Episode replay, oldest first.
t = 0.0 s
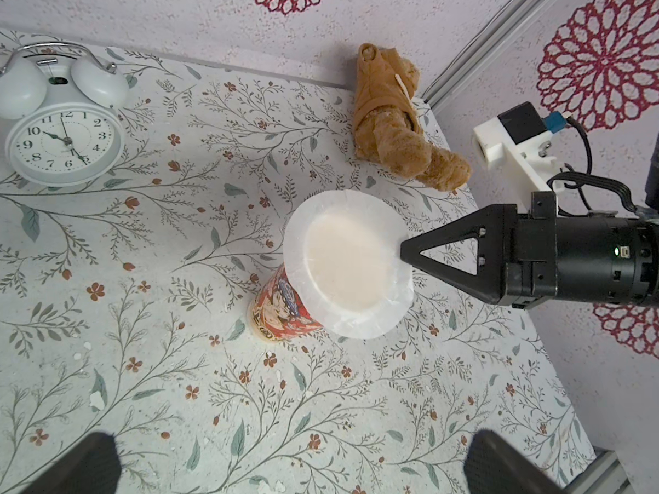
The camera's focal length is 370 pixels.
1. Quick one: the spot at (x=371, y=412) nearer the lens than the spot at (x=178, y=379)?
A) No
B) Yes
A
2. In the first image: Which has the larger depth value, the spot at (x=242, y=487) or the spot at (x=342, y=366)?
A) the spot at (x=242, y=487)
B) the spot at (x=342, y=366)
B
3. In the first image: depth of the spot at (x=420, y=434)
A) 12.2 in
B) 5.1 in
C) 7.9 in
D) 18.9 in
D
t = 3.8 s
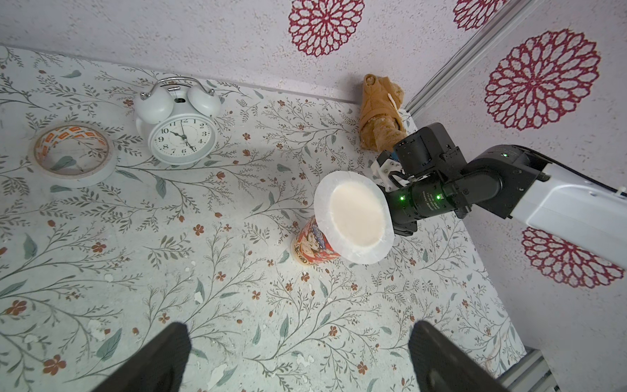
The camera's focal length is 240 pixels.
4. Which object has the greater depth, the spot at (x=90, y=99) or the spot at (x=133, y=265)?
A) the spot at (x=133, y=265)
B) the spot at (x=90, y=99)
B
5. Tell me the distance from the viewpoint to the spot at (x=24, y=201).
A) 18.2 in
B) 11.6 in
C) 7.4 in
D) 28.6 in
B
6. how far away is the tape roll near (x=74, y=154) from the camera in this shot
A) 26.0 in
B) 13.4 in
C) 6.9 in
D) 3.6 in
B
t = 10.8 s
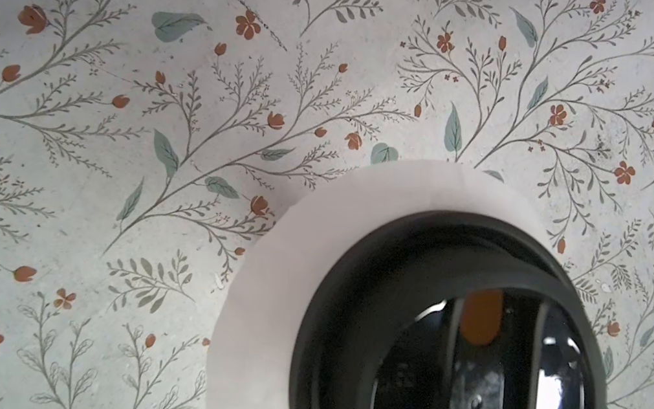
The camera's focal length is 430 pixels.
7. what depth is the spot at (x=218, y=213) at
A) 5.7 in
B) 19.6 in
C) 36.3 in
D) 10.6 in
D
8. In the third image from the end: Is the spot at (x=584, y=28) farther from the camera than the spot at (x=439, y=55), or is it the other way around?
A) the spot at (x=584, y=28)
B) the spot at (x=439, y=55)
B
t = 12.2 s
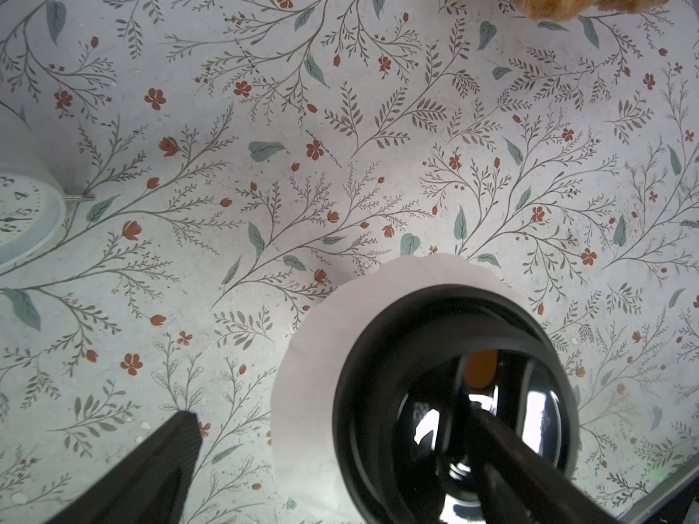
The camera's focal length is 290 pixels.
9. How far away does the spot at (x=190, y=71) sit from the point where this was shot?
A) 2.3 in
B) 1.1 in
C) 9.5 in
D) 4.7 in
C
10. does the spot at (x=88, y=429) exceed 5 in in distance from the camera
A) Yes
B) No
A
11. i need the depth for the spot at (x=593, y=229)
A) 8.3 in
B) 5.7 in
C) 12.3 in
C
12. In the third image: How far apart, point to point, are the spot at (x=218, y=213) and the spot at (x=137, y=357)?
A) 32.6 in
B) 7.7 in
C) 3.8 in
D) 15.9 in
C
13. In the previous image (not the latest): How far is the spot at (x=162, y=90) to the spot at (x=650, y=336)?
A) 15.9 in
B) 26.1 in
A
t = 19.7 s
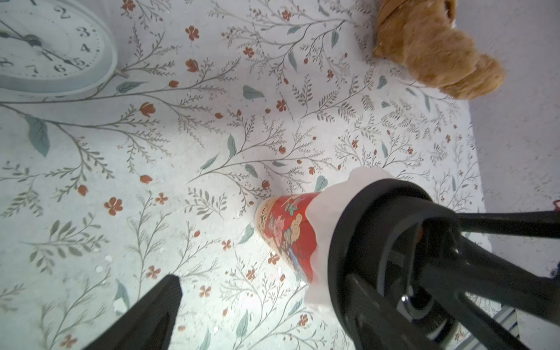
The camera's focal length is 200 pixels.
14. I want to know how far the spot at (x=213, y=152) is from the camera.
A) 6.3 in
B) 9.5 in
B
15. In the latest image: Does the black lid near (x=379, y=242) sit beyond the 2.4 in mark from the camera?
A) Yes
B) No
A
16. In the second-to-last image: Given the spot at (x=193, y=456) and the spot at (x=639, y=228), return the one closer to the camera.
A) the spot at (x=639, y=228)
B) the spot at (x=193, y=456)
B
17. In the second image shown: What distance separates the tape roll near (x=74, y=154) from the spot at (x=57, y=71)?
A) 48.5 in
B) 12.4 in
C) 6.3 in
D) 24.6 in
C
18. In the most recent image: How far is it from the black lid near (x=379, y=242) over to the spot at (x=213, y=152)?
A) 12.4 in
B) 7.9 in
B
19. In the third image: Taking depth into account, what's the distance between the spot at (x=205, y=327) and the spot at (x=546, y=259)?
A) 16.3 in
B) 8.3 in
B
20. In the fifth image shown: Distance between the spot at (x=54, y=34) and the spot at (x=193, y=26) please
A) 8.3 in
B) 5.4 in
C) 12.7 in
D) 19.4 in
B
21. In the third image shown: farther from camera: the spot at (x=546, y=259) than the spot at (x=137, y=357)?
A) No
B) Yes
A
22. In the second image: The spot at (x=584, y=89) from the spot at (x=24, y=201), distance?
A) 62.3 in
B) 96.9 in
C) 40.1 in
C
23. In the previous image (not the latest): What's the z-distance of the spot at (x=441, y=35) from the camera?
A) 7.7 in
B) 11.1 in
B
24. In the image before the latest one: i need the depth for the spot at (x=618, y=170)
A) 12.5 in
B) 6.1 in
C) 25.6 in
A
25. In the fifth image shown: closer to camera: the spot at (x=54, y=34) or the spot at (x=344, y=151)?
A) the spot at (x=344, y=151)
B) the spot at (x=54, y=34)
B
